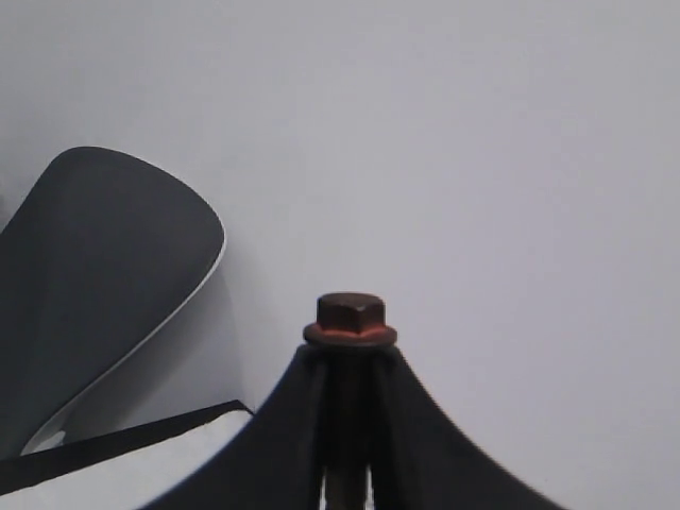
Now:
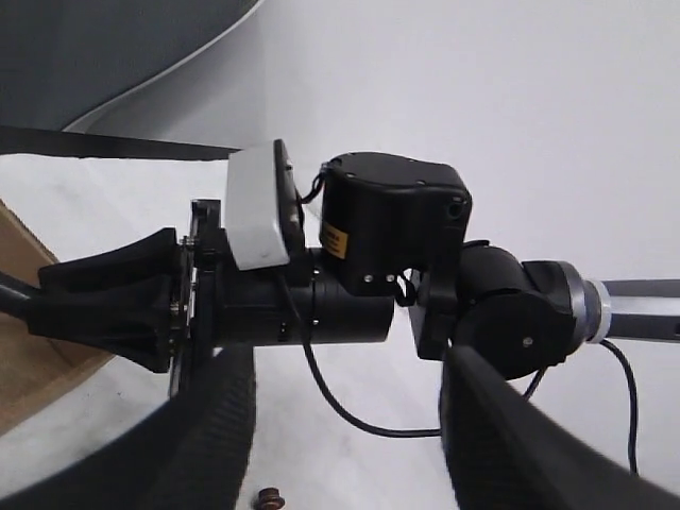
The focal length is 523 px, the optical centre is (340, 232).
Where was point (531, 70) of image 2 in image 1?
[475, 274]
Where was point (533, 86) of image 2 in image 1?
[482, 288]
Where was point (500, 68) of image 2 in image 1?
[447, 277]
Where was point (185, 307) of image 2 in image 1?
out of view
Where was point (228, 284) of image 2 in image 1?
out of view
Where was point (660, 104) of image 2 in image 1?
[605, 283]
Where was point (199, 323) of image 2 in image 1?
out of view
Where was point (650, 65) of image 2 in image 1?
[582, 249]
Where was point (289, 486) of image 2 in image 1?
out of view
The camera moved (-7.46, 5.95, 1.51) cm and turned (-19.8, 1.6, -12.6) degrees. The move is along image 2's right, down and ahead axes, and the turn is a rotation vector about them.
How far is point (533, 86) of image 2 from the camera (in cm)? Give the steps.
Same point in image 1: (482, 288)
Lens distortion: small
With the camera's turn undone = (482, 288) rotated by (19.8, -1.6, 12.6) degrees = (473, 135)
Parallax in x = 473 − 533 = -60 px
Pixels from centre = 473 − 340 = 133 px
Depth = (focal length × move right − pixels from centre × move ahead) ÷ parallax = (523 × (-7.46) − 133 × 1.51) ÷ (-60) = (-3901.58 − 200.83) ÷ (-60) = -4102.41 ÷ (-60) = 68.4 cm
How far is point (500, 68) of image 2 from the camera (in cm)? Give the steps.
Same point in image 1: (447, 277)
Lens distortion: small
With the camera's turn undone = (447, 277) rotated by (19.8, -1.6, 12.6) degrees = (442, 116)
Parallax in x = 442 − 500 = -58 px
Pixels from centre = 442 − 340 = 102 px
Depth = (focal length × move right − pixels from centre × move ahead) ÷ parallax = (523 × (-7.46) − 102 × 1.51) ÷ (-58) = (-3901.58 − 154.02) ÷ (-58) = -4055.6 ÷ (-58) = 69.9 cm
